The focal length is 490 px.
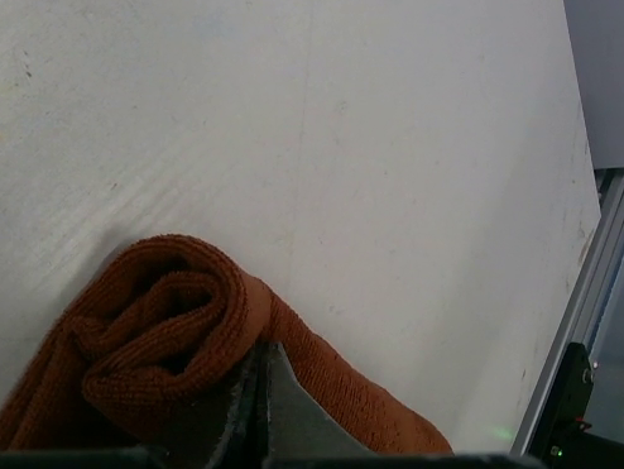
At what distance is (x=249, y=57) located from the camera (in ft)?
0.545

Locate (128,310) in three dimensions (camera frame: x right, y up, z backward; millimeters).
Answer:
(-48, -20, -124)

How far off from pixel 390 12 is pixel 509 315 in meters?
0.217

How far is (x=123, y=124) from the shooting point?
0.445 feet

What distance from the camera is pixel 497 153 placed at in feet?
1.002

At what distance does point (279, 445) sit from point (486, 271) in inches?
10.27

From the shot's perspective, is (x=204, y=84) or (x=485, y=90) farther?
(x=485, y=90)

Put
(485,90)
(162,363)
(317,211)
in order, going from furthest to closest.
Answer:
(485,90), (317,211), (162,363)

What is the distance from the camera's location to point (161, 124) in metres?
0.144

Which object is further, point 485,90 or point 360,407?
point 485,90

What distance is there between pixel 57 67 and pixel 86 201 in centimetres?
3.4

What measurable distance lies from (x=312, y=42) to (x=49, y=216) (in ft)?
0.375

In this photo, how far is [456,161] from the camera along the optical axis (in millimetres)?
271

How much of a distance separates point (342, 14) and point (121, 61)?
0.098 m

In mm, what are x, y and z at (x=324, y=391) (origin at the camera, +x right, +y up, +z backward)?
(4, -49, -151)

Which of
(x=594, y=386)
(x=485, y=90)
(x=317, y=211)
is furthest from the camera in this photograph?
(x=594, y=386)

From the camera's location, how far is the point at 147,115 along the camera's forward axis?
0.141 m

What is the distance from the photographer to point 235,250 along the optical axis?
0.545 feet

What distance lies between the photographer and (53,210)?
0.404 ft

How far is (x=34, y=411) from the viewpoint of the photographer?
0.375ft

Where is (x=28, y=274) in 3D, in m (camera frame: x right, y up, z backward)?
(-0.071, -0.010, -0.119)

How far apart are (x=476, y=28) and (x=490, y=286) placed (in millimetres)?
151

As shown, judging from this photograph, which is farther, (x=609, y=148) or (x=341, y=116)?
(x=609, y=148)
